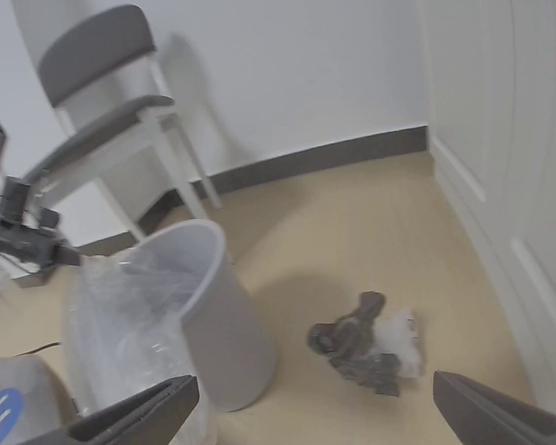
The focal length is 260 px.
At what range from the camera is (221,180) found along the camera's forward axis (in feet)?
3.50

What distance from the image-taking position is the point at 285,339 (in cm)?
42.6

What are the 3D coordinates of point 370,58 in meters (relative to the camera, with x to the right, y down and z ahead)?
(0.270, -0.517, 0.691)

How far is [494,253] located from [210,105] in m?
0.95

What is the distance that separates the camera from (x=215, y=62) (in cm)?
79.3

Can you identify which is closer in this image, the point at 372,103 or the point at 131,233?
the point at 372,103

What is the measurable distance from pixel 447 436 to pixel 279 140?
3.054 feet

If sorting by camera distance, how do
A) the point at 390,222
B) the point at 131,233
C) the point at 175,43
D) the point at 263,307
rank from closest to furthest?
the point at 263,307 < the point at 390,222 < the point at 175,43 < the point at 131,233

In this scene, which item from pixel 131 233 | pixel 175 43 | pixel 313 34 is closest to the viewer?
pixel 313 34

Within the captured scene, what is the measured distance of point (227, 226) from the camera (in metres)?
0.85

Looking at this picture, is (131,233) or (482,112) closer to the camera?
(482,112)

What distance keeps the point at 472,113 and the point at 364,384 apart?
429 mm

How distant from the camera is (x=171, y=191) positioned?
1.16m

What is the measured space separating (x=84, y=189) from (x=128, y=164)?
0.641 ft

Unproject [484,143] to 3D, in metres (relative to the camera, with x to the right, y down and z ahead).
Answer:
(0.300, -0.127, 0.299)

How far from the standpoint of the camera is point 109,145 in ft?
1.50

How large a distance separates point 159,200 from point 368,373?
1117 mm

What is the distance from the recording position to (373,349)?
26.2cm

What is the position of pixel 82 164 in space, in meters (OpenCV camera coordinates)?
(-0.397, -0.124, 0.452)

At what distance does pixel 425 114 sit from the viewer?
29.33 inches

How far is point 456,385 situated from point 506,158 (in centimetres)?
32.4

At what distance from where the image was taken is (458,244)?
1.476 ft

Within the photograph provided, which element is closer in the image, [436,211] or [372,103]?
[436,211]
